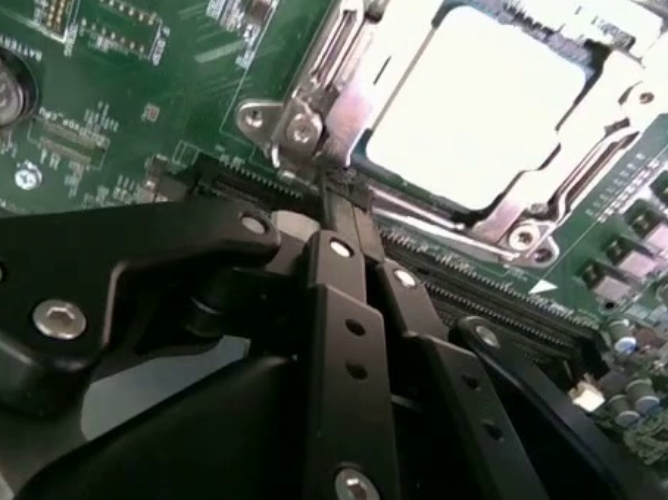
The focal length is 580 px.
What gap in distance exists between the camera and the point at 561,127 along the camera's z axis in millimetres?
149

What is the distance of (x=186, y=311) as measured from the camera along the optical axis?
10.7 cm

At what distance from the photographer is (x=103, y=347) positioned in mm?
71

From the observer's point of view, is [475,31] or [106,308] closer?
[106,308]

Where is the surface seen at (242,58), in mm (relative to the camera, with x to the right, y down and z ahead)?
(-23, -48, 145)

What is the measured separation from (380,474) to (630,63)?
0.12 meters

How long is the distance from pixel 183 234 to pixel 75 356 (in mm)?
36

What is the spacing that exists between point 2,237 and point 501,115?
115 mm

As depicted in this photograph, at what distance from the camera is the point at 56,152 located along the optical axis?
16.0 centimetres

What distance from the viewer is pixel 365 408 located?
0.252ft

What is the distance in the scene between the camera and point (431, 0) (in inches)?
5.14

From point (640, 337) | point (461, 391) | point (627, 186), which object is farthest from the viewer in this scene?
point (640, 337)

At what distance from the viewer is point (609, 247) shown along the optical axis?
17.8cm

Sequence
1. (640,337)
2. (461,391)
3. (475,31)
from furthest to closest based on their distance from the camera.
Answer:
(640,337) > (475,31) > (461,391)

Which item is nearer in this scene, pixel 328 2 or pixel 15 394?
pixel 15 394

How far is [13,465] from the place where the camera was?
0.06m

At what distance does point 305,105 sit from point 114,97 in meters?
0.05

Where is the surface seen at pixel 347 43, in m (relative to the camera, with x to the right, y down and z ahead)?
(0.003, -0.049, 0.137)

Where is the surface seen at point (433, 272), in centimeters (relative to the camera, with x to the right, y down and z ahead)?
(3.0, 0.7, 18.0)

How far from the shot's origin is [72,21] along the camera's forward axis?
0.456 ft

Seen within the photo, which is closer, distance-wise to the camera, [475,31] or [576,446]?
[576,446]

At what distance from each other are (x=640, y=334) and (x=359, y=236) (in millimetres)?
118
